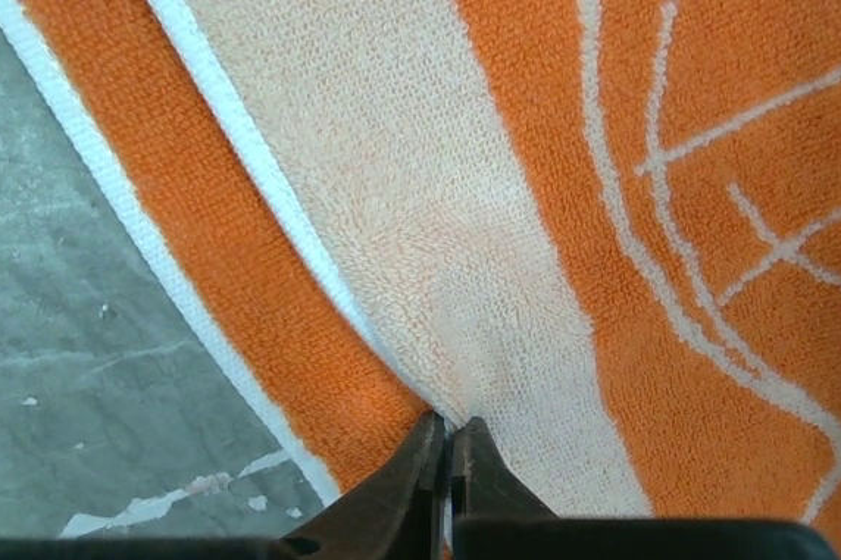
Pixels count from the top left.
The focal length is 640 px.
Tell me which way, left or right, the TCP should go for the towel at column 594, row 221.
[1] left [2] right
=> 2
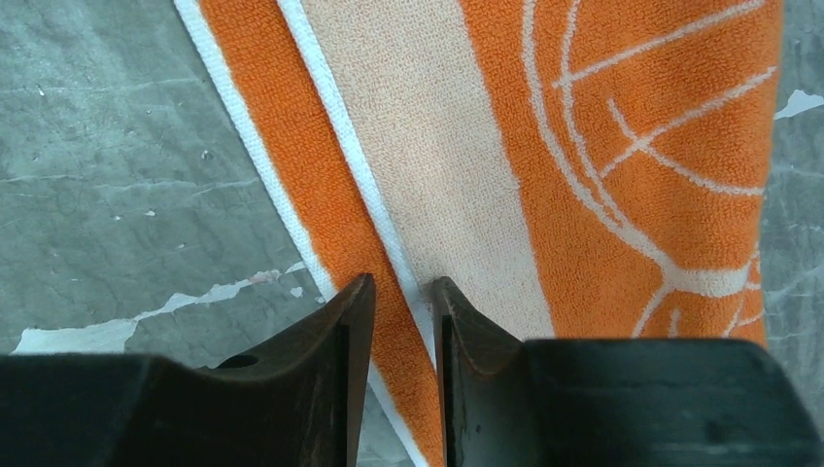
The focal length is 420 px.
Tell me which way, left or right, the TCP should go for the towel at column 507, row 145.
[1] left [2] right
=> 2
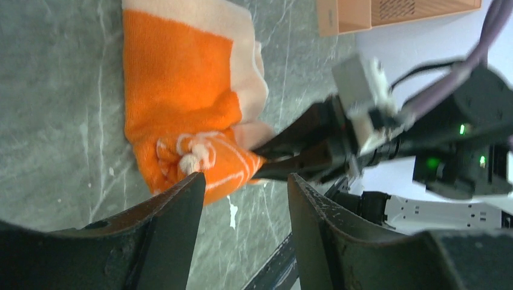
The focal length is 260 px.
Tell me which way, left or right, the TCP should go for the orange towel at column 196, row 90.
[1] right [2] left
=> 2
